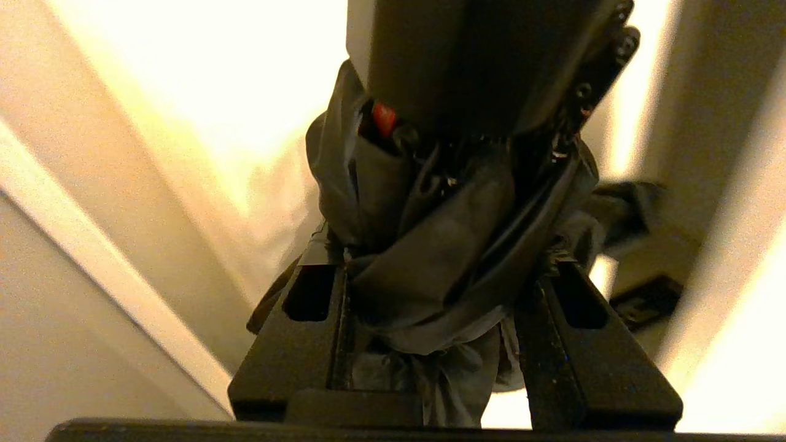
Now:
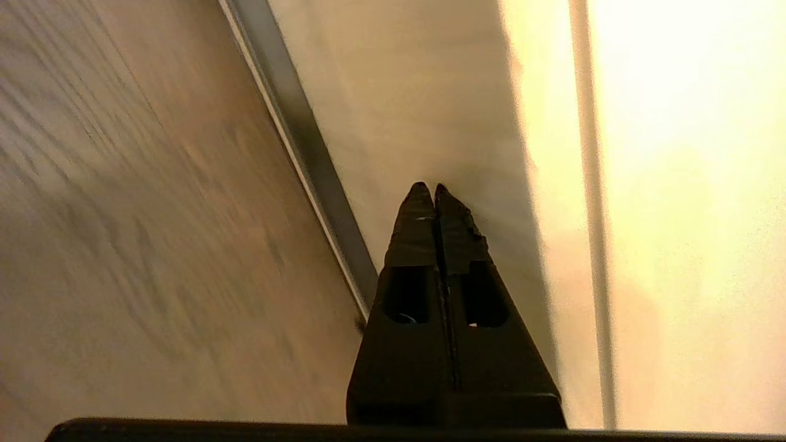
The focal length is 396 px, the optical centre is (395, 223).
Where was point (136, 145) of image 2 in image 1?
out of view
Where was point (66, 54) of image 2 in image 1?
out of view
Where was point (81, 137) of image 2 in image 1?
out of view
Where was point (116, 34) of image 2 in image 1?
out of view
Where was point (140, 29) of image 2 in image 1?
out of view
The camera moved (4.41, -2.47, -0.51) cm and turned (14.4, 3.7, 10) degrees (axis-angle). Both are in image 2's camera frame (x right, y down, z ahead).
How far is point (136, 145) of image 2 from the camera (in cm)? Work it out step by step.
Same point in image 1: out of view, so can't triangulate
Depth ≈ 41.5 cm
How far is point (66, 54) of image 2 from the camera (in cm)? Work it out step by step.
Same point in image 1: out of view, so can't triangulate
Depth ≈ 37.2 cm
